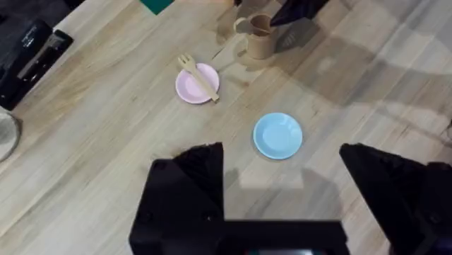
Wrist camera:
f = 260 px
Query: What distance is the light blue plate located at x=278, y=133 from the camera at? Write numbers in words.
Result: forty-three centimetres
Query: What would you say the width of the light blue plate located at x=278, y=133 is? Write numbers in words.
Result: eight centimetres
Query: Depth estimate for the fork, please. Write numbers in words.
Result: forty-seven centimetres
